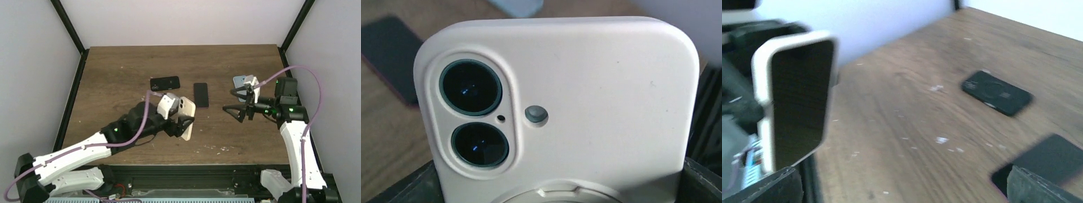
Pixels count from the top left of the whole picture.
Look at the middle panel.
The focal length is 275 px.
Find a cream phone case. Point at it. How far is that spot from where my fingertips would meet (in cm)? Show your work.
Where the fingertips would meet: pixel (559, 175), depth ~ 9.5 cm
Cream phone case: pixel (562, 129), depth ~ 7.5 cm
Forward = object depth - fingertip depth = 7.5 - 9.5 = -2.0 cm
Right of the fingertips ~ 0.1 cm
Down from the fingertips ~ -2.0 cm
Distance = sqrt(forward**2 + right**2 + down**2) = sqrt((-2.0)**2 + 0.1**2 + (-2.0)**2) = 2.8 cm
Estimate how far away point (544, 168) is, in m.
0.079
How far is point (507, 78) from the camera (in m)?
0.069
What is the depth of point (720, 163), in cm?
37.3
